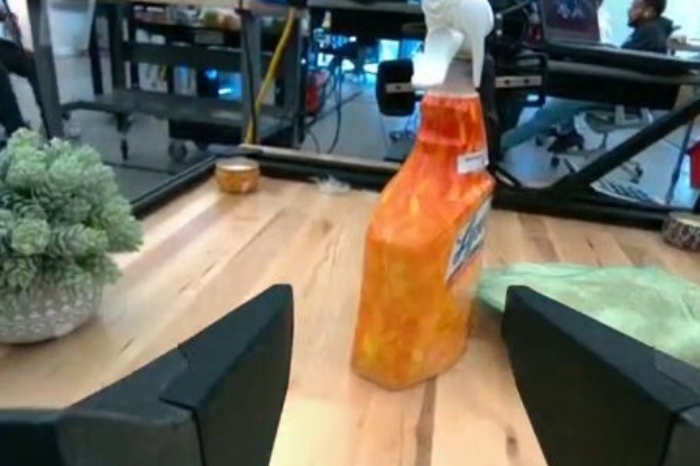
Is the microfiber cloth at pixel <641, 301> left or right of the gripper, and by how much? Roughly is fine.
Answer:
Right by 25 centimeters
Is the white tag at pixel <471, 236> left or right of the gripper, and by how much? Roughly is fine.
Answer:
Right by 7 centimeters
Is the bottle at pixel <426, 233> left or right of the gripper, and by how much? Roughly is fine.
Answer:
Right by 3 centimeters
How far must the end effector move forward until its tips are level with the white tag at pixel <471, 236>? Roughly is fine.
Answer:
Around 25 centimeters
What is the projected distance from the fingertips to the microfiber cloth at pixel <641, 301> along the approach direction? Roughly is fine.
Answer:
Around 32 centimeters
In the approach direction, what's the distance between the fingertips and the bottle at pixel <426, 233>? Roughly is fine.
Answer:
Around 22 centimeters
